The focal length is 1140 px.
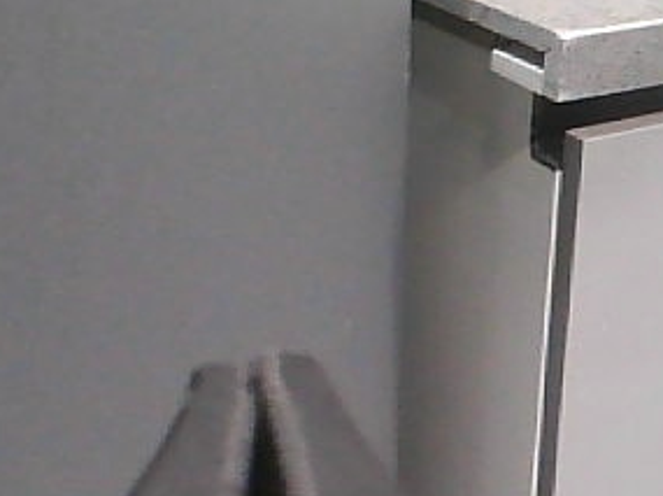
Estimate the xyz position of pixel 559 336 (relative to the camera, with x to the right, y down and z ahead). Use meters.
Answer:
(0.167, 0.064, 0.868)

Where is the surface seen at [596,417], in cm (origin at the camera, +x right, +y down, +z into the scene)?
(20.3, 12.8, 91.6)

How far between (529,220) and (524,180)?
3.1 cm

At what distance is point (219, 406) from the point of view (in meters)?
0.102

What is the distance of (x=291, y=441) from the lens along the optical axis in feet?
0.314

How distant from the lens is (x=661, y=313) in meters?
0.908

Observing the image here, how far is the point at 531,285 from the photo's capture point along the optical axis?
0.879m

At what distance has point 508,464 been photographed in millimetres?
960

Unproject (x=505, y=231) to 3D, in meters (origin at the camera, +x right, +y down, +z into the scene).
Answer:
(0.133, -0.013, 0.887)

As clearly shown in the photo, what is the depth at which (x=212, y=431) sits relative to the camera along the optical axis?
97 millimetres

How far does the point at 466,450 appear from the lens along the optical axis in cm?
100.8

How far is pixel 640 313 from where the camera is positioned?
0.898m

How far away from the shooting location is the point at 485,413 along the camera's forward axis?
0.971 meters
